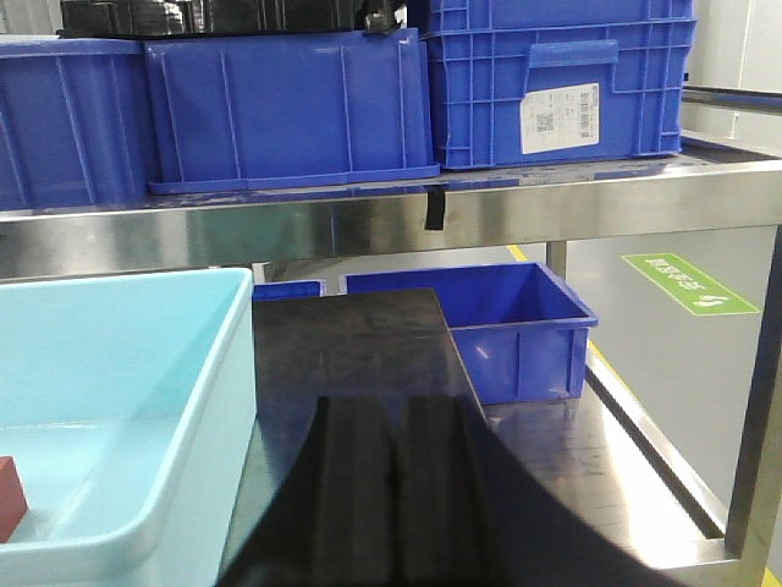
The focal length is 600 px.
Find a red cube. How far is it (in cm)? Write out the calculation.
Location: (10, 498)
Edge pixels: (14, 464), (14, 532)
Apparent span = 532 - 464 = 68 px
Physical span ≈ 3.7 cm
Distance from the camera = focal length * physical span / apparent span = 600 * 3.7 / 68 = 32.6 cm
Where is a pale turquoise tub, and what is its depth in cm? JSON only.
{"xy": [122, 355], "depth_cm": 40.4}
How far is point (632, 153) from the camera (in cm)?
79.2
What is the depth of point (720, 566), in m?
0.772
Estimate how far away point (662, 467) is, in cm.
95.9
